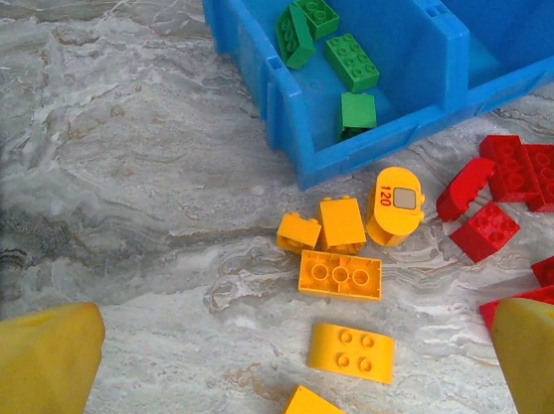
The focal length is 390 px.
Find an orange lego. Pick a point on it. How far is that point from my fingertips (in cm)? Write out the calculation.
Where the fingertips would meet: at (295, 322), depth ≈ 9.3 cm
Orange lego: at (335, 275), depth ≈ 31.4 cm
Forward = object depth − fingertip depth = 31.4 − 9.3 = 22.1 cm
Right of the fingertips ≈ 3.5 cm
Down from the fingertips ≈ 4.5 cm
Distance = √(forward² + right² + down²) = √(22.1² + 3.5² + 4.5²) = 22.8 cm
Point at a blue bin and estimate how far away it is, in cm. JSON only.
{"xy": [476, 36], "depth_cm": 46.3}
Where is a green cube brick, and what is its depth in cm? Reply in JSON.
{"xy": [295, 41], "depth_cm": 40.8}
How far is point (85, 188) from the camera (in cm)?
35.0
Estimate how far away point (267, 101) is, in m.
0.334
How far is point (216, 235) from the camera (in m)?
0.337
